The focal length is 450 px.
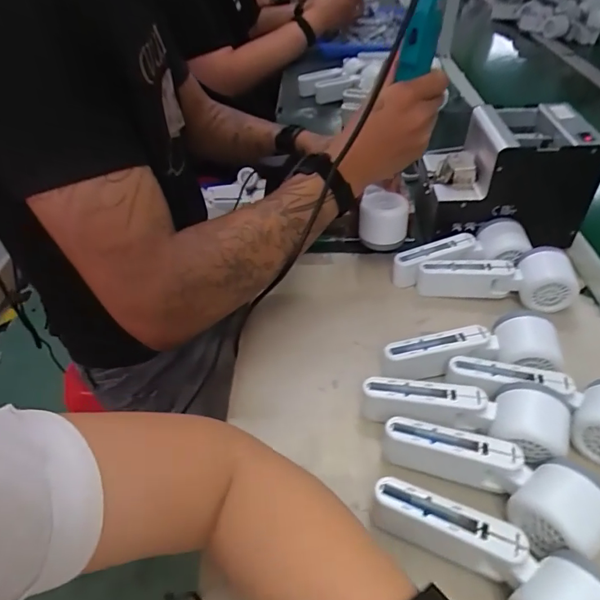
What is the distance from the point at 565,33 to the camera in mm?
1144

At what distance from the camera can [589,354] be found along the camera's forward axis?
45.8cm

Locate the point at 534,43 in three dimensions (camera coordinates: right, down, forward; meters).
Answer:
(0.651, -0.714, 1.228)

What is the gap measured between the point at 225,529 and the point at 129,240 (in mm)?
224

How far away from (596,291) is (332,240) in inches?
12.41

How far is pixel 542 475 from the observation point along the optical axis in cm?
33.0

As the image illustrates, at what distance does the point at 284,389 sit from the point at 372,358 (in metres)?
0.10

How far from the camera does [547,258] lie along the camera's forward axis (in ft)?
1.59

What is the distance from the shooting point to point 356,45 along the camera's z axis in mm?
1069

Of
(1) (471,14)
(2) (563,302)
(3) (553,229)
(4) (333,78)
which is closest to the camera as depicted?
(2) (563,302)

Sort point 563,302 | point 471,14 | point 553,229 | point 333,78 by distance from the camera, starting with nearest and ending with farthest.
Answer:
point 563,302 → point 553,229 → point 333,78 → point 471,14

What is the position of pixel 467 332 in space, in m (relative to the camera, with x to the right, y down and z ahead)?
(0.162, 0.032, 0.429)

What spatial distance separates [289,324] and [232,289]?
0.360ft

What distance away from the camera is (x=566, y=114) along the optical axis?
20.61 inches

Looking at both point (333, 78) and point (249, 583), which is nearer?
point (249, 583)

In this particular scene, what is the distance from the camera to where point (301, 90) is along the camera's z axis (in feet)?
3.00

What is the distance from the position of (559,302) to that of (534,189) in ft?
0.44

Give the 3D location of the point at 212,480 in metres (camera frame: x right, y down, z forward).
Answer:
(-0.051, 0.107, 0.266)

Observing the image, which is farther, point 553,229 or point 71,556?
point 553,229

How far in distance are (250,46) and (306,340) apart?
30.60 inches

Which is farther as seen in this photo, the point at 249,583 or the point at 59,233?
the point at 59,233

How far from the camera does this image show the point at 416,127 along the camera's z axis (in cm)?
44.1

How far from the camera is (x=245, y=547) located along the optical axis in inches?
10.33
